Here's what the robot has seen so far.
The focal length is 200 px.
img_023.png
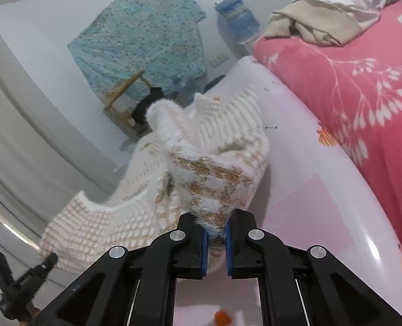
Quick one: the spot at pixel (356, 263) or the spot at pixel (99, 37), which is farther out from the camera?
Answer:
the spot at pixel (99, 37)
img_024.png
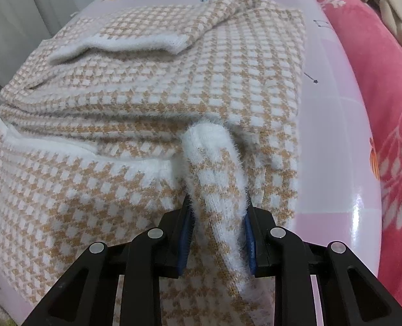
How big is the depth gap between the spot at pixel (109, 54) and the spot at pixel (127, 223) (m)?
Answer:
0.06 m
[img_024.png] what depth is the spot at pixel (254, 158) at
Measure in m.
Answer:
0.11 m
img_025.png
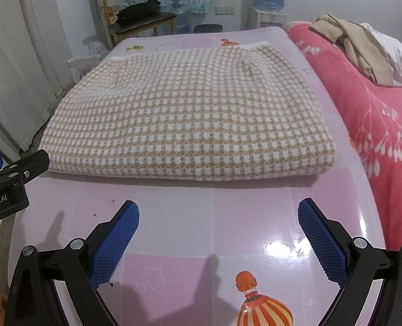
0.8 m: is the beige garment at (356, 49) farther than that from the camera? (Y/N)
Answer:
N
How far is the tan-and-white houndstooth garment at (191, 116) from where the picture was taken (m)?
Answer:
0.24 m
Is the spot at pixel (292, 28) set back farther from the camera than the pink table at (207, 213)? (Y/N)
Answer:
Y
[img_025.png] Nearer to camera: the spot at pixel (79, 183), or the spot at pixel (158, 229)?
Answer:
the spot at pixel (158, 229)
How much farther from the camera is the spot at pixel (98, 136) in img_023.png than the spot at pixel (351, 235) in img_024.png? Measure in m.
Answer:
1.54 m
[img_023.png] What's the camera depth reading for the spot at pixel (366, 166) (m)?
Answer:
0.16 m
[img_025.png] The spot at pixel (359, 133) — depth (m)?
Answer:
0.26 m
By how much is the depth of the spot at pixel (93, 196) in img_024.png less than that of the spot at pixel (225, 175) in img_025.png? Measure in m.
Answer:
0.12 m
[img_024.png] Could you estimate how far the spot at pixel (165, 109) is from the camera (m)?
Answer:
0.12 m
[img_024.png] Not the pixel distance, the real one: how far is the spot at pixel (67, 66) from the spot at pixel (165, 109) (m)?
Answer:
0.17 m
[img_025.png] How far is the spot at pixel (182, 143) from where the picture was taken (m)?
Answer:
0.23 m
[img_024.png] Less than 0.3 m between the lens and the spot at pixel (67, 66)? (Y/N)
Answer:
Y
